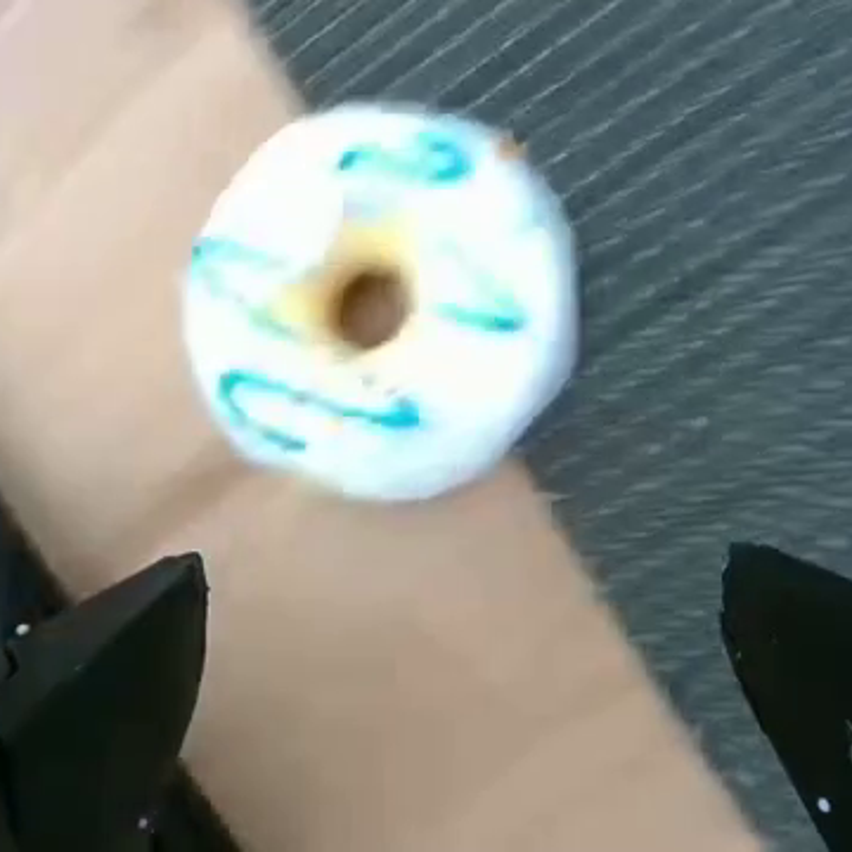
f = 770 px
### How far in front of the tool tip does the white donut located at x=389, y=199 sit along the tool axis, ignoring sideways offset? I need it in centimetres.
About 6.6 centimetres.

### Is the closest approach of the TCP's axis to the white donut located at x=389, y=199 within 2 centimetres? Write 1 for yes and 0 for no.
0

